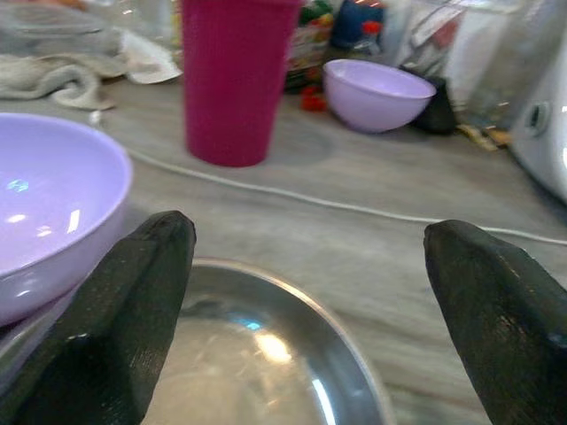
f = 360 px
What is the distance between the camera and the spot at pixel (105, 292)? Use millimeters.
62 mm.

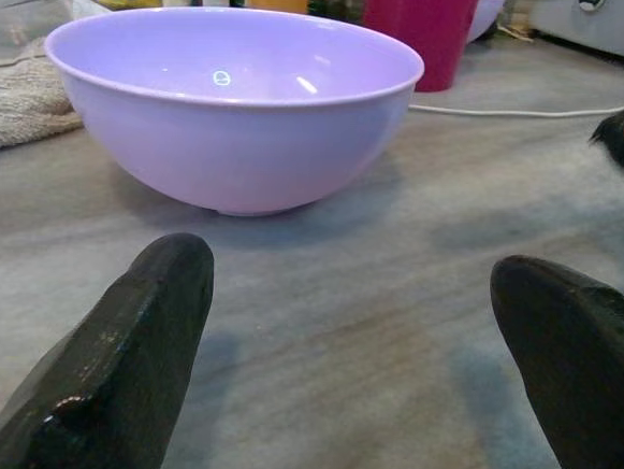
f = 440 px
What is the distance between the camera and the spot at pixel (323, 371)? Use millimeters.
124 mm.

